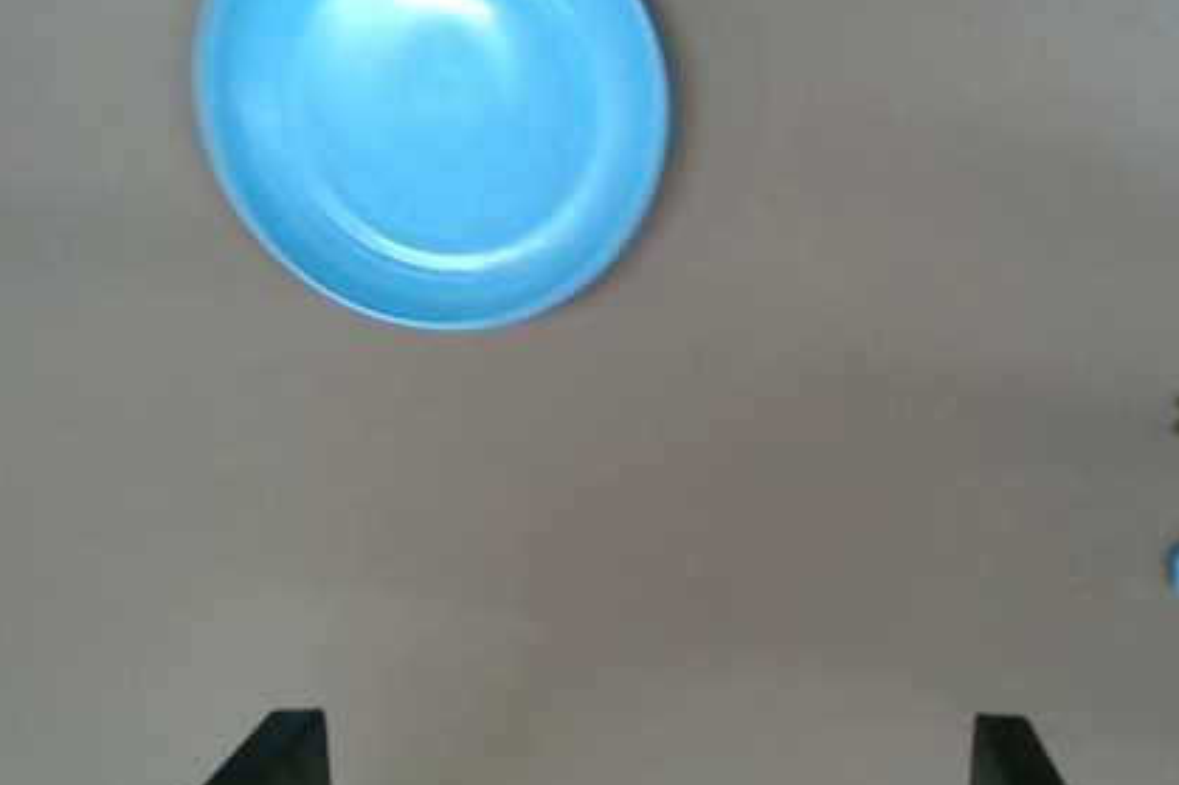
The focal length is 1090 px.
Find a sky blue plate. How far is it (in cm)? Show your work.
Position in the image: (431, 68)
Edge pixels: (198, 91), (665, 91)
Size in the image = 665 − 198 = 467 px
Real size ≈ 20.0 cm
Depth = focal length × real size / size in the image = 1090 × 20.0 / 467 = 46.7 cm
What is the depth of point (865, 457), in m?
0.545
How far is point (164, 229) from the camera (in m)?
0.508
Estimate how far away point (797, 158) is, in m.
0.499
